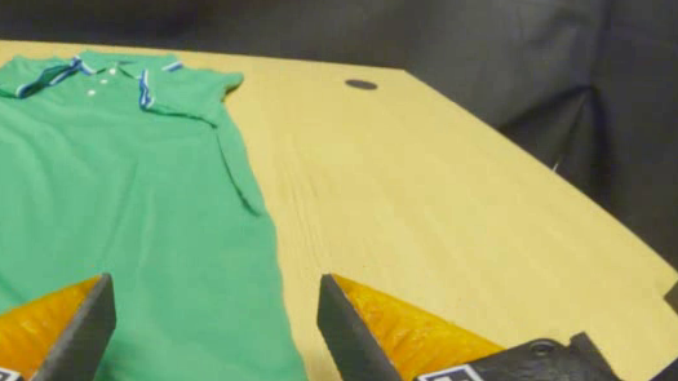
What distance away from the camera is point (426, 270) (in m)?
0.268

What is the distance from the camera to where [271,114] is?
18.08 inches

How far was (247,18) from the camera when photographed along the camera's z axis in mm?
696

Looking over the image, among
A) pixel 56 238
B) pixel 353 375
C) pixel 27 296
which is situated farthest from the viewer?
pixel 56 238

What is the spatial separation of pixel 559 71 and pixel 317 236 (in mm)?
707

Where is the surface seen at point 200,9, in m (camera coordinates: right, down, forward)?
(-0.248, -0.380, 0.667)

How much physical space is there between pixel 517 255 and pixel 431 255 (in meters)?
0.075

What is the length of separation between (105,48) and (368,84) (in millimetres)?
474

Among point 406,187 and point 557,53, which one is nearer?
point 406,187

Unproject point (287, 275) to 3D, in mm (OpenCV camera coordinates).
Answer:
(-28, 58, 240)

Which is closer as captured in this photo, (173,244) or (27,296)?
(27,296)

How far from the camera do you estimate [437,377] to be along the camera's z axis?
88 millimetres

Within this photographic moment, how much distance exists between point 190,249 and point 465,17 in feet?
2.344

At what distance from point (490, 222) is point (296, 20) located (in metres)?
0.584

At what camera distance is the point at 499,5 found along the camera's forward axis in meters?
0.688

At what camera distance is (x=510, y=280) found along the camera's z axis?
26.8 cm

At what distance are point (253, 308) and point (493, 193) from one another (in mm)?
263

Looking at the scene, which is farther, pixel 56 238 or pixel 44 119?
pixel 44 119

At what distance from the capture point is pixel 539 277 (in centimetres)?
27.4

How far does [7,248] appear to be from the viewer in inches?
7.22

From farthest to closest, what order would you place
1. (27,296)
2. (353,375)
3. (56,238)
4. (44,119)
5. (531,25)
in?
(531,25) → (44,119) → (56,238) → (27,296) → (353,375)

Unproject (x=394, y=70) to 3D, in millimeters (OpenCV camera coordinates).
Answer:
(117, -258, 778)

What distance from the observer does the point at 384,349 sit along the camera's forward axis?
0.361 feet
